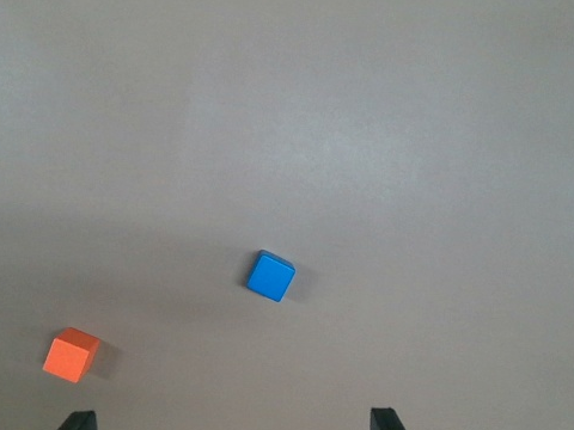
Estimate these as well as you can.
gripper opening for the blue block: 2.0 inches.
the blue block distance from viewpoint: 24.0 inches.
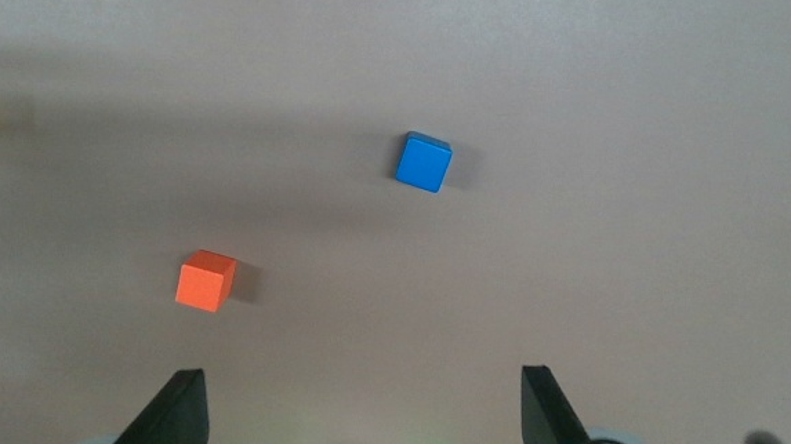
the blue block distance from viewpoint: 22.5 inches.
